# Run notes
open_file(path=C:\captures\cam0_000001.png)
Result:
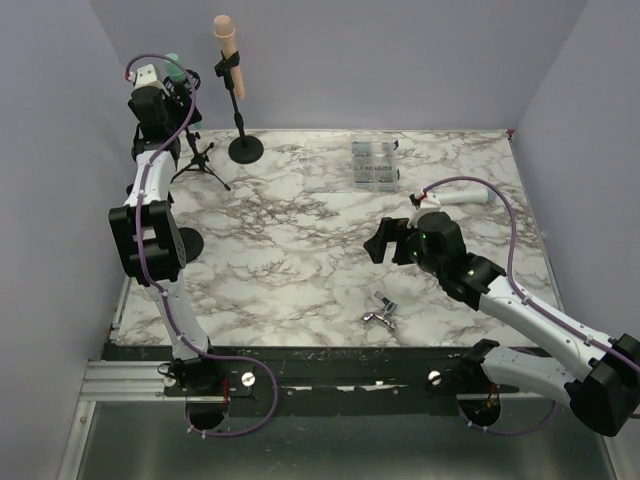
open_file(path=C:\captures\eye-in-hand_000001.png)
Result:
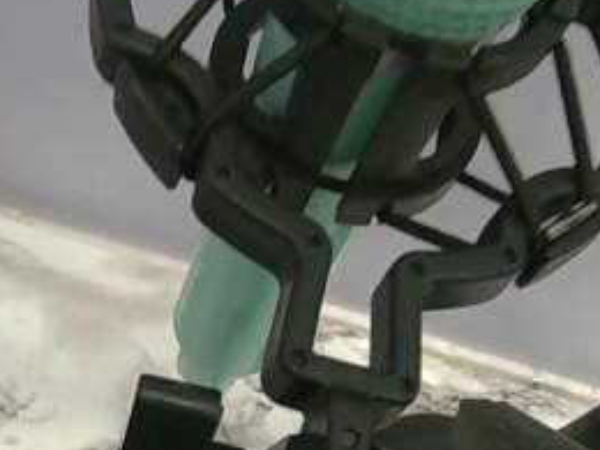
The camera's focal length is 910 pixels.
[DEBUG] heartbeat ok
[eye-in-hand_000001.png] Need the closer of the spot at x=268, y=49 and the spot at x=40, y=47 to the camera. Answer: The spot at x=268, y=49
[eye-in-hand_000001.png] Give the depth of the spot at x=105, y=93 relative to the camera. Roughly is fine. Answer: 14 inches
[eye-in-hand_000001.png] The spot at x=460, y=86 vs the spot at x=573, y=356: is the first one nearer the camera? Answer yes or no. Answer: Yes
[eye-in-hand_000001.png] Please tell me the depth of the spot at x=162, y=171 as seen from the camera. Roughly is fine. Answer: 5 inches
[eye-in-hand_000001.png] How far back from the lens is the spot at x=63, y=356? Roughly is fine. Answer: 15 inches
